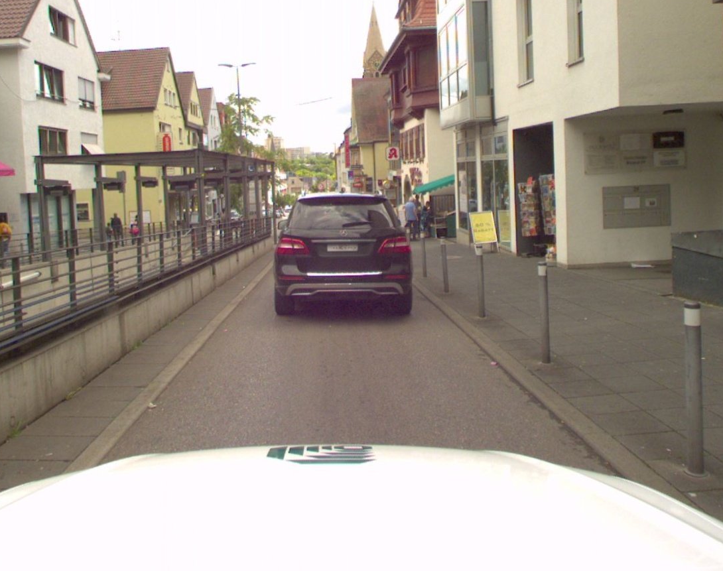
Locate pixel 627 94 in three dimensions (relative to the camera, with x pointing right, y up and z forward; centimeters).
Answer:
(416, 300, 1027)

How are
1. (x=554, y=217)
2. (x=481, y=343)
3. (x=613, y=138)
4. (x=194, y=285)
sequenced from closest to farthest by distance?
(x=481, y=343) → (x=194, y=285) → (x=613, y=138) → (x=554, y=217)

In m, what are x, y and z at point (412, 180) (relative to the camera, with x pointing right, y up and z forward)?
(2.45, 5.32, 32.56)

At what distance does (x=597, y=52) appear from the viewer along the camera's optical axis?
1083cm

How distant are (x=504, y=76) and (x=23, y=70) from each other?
18.9m

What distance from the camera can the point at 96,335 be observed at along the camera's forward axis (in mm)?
5813

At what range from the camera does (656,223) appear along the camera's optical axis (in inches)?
513

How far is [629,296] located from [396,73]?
2786 centimetres

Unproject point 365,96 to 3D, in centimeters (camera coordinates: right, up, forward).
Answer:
(23, 1941, 6529)

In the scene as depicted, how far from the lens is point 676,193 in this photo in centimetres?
1295

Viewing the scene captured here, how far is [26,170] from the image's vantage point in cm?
2400

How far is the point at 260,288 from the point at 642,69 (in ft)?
24.3

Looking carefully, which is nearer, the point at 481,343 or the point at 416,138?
the point at 481,343

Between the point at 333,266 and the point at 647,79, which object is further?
the point at 647,79

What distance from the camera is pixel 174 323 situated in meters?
8.34

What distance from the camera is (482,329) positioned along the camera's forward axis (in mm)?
7805

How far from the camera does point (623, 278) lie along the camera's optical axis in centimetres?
1123

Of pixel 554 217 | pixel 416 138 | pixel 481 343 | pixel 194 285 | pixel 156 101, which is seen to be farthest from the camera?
pixel 156 101

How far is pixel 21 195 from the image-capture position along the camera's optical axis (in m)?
24.2

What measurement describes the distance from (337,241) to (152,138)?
39069 millimetres

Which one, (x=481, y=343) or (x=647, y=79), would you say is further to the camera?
(x=647, y=79)

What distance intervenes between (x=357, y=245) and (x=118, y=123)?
40179mm

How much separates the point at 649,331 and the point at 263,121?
25926 mm
